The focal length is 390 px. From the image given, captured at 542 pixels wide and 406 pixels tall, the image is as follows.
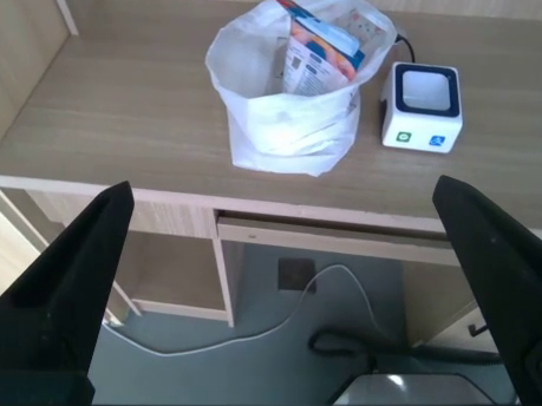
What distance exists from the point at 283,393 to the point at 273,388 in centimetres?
2.8

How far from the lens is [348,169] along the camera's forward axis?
52.0cm

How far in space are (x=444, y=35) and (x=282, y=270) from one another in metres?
0.720

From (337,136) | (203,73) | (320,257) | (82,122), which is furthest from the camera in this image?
(320,257)

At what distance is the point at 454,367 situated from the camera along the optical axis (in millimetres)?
1064

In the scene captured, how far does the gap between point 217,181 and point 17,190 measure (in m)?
0.306

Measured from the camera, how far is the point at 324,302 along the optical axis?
1.104m

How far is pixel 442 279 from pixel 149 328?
2.448 ft

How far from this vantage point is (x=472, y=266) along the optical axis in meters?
0.111

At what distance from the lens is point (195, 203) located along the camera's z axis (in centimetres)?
49.4

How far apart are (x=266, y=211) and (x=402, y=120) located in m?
0.207

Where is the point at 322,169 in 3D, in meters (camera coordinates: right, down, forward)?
(0.061, -0.039, 0.473)

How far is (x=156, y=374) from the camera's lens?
0.973 m

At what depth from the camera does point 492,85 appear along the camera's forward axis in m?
0.628

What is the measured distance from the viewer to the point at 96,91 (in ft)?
1.901

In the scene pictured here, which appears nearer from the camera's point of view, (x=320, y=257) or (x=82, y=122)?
(x=82, y=122)

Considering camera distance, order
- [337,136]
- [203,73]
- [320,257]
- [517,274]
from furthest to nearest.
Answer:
[320,257]
[203,73]
[337,136]
[517,274]

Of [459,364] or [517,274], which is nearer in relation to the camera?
[517,274]

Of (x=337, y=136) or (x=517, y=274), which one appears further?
(x=337, y=136)

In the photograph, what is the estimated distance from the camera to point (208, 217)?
548mm

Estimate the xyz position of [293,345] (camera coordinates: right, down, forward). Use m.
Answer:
(0.057, 0.377, 1.034)

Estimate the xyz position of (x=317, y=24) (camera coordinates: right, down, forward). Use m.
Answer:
(0.052, -0.205, 0.457)

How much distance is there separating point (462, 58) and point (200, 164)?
47.1 cm
